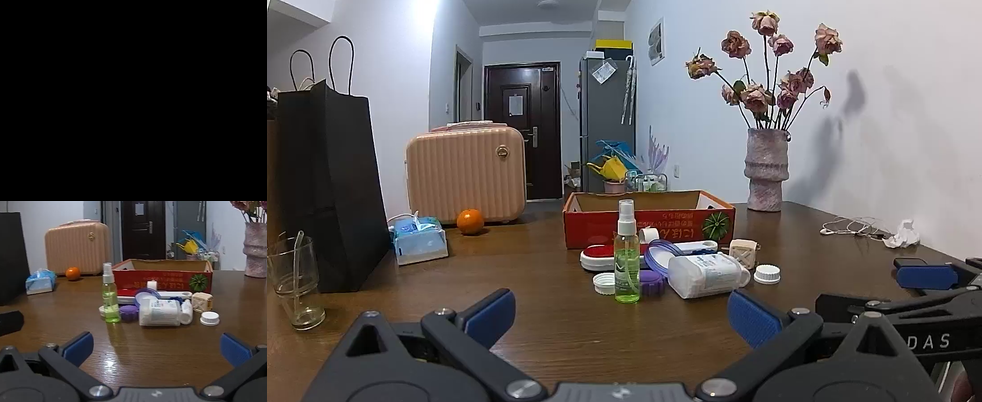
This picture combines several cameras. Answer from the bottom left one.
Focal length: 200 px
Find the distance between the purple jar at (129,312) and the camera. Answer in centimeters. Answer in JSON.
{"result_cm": 43}
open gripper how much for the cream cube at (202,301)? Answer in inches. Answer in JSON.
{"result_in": 2}
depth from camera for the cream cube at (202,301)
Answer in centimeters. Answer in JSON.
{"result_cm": 45}
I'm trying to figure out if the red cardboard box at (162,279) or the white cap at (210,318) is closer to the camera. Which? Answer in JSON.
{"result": "white cap"}
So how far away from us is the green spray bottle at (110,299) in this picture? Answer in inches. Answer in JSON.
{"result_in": 16}
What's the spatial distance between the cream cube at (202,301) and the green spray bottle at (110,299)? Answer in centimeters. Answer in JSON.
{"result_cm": 21}
